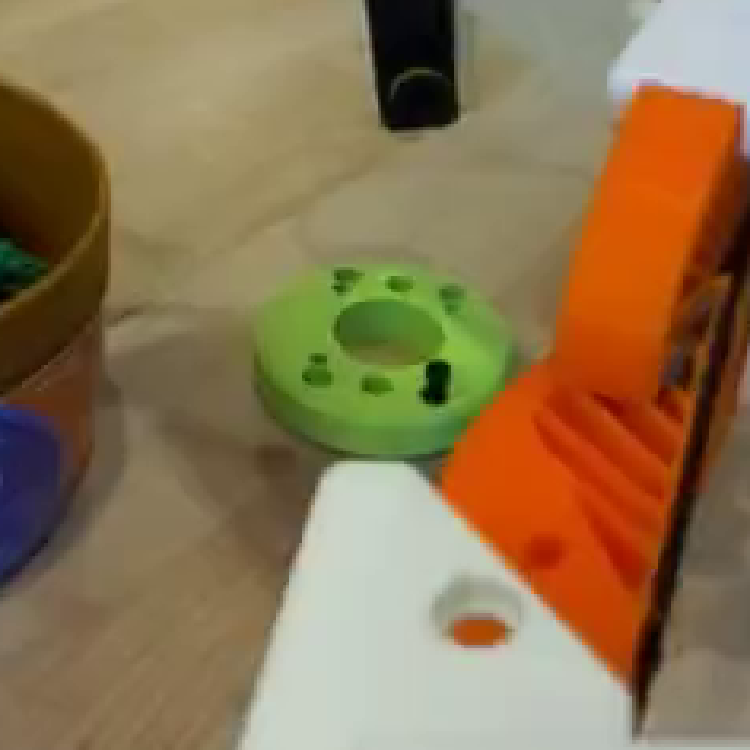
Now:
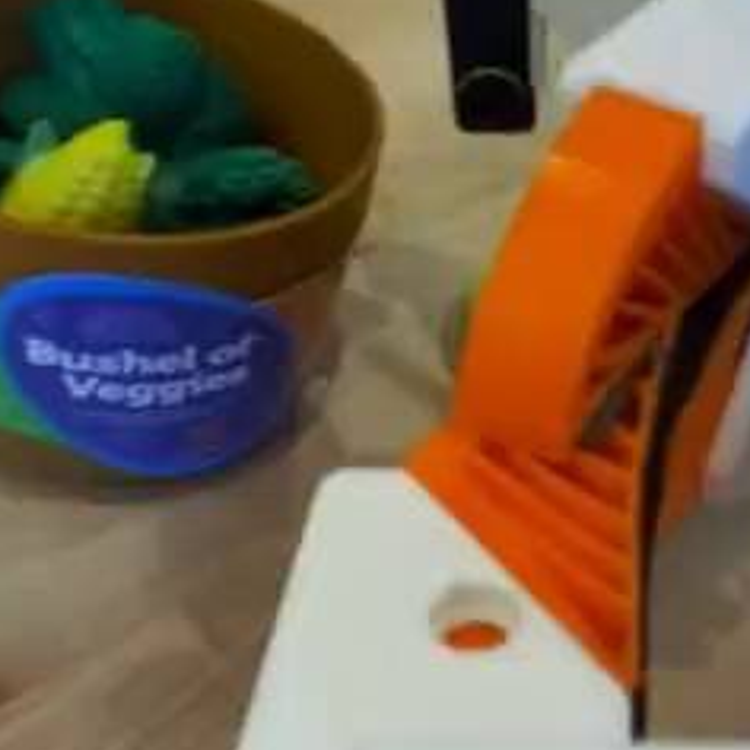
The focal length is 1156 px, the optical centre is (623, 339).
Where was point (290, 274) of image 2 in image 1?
[28, 364]
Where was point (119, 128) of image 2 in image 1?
out of view
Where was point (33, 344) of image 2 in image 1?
out of view
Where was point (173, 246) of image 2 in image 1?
out of view
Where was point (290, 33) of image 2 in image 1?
out of view
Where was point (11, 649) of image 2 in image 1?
out of view
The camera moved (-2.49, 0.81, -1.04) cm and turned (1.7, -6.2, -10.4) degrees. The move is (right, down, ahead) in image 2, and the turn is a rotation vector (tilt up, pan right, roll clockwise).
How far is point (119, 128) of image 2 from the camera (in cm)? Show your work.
Same point in image 1: out of view, so can't triangulate
Estimated depth ≈ 26.9 cm
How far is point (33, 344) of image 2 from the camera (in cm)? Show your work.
Same point in image 1: out of view, so can't triangulate
Estimated depth ≈ 27.2 cm
